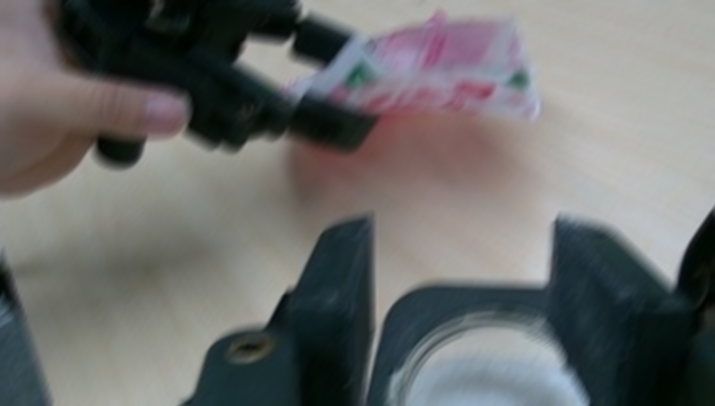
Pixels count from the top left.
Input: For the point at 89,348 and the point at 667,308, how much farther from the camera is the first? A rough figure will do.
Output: 9 inches
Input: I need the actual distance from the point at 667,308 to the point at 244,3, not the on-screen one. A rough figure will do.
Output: 10 inches
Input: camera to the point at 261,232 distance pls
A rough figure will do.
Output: 13 inches
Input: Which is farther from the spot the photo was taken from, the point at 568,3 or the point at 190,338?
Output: the point at 568,3
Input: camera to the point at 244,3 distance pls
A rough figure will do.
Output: 11 inches
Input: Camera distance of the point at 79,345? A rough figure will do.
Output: 12 inches
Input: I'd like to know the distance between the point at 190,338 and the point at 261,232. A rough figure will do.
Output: 3 inches
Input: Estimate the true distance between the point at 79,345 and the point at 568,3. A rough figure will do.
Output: 16 inches
